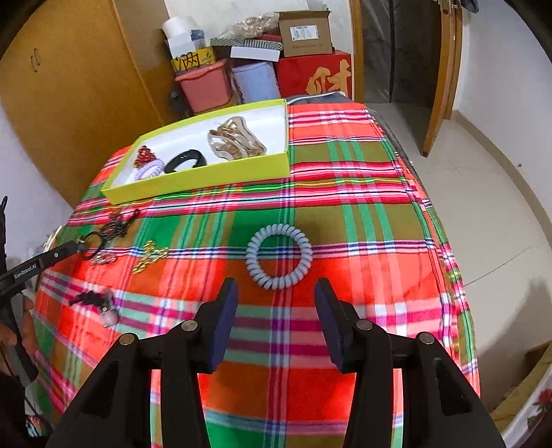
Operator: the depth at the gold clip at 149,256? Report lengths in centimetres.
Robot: 19.7
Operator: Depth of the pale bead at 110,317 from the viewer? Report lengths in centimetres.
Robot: 14.9
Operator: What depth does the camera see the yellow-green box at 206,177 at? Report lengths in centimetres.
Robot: 22.9
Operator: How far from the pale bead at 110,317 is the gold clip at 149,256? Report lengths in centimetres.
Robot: 7.9
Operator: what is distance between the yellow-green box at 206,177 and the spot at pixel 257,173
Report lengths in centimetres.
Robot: 5.8
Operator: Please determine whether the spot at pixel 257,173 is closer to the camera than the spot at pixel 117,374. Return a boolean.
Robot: false
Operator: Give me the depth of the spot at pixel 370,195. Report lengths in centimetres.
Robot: 19.5
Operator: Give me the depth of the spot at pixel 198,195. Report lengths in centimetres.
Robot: 24.1
